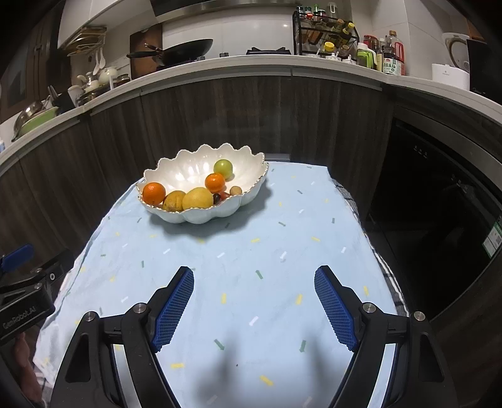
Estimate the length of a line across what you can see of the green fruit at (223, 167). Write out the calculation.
Physical size ≈ 4.8 cm
Edge pixels: (215, 162), (232, 173)
Size in pixels = sqrt((232 - 215)^2 + (173 - 162)^2) = 20 px
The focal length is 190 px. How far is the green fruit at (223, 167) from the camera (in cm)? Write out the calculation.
Distance = focal length * physical size / size in pixels = 190 * 4.8 / 20 = 45.6 cm
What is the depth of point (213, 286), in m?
0.250
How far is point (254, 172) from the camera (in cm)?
43.1
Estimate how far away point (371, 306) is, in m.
0.068
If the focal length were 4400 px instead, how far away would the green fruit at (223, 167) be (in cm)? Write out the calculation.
Distance = focal length * physical size / size in pixels = 4400 * 4.8 / 20 = 1056.0 cm
